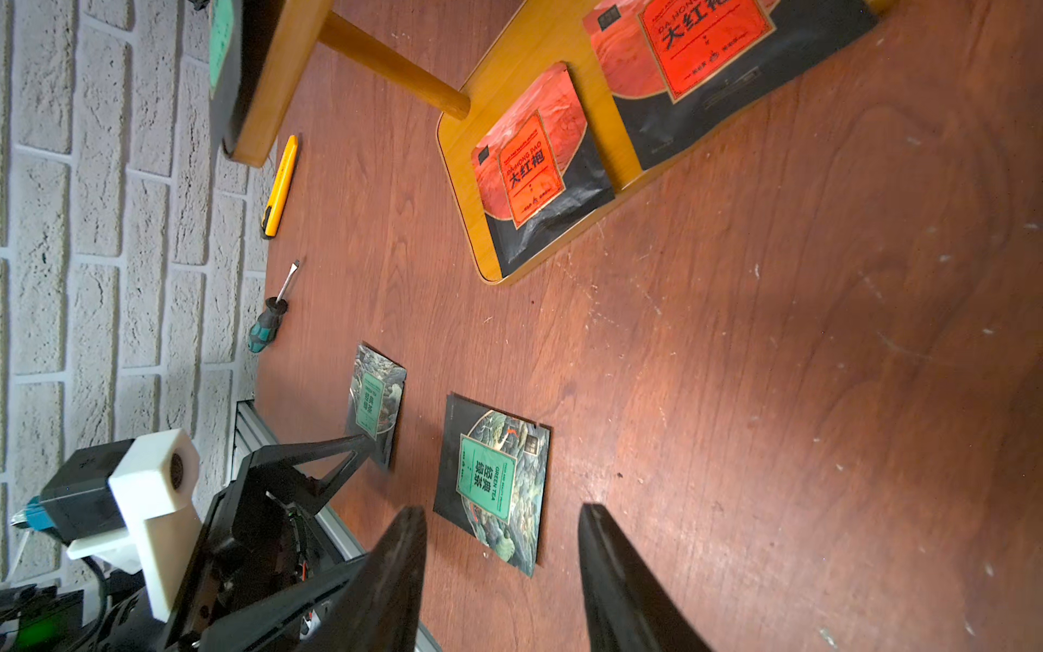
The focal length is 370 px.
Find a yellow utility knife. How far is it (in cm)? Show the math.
Pixel: (277, 202)
Endpoints: (266, 239), (295, 136)
Apparent size = √((295 - 266)² + (239 - 136)²) = 107 px
Physical size ≈ 14.8 cm
Depth = focal length · physical size / apparent size = 370 · 14.8 / 107 = 51.2 cm
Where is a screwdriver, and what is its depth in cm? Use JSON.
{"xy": [265, 327], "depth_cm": 50.6}
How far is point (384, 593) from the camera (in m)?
0.067
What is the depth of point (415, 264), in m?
0.304
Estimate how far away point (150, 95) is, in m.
0.504
